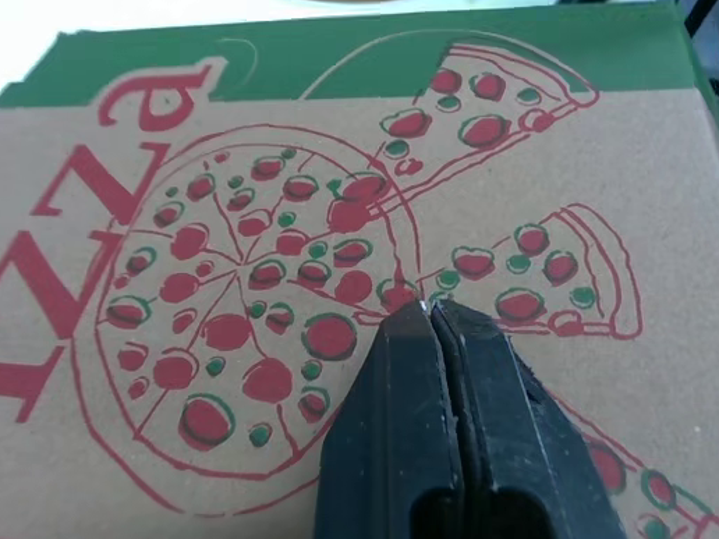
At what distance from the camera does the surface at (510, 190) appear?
12.3 centimetres.
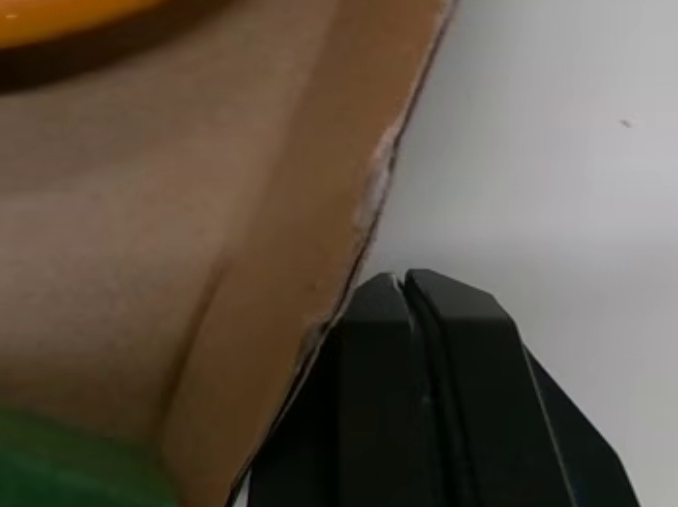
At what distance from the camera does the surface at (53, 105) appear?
11.5 centimetres.
